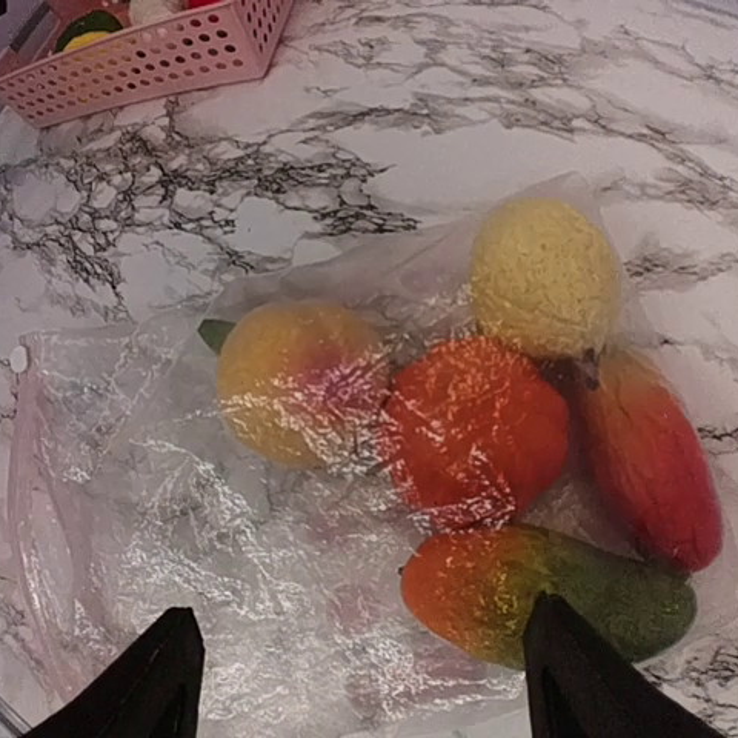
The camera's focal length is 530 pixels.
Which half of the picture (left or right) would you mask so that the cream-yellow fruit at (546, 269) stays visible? Left.
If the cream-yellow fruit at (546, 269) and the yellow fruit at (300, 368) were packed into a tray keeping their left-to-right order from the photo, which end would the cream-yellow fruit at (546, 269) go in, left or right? Right.
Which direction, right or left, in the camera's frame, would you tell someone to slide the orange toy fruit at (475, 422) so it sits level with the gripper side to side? Left.
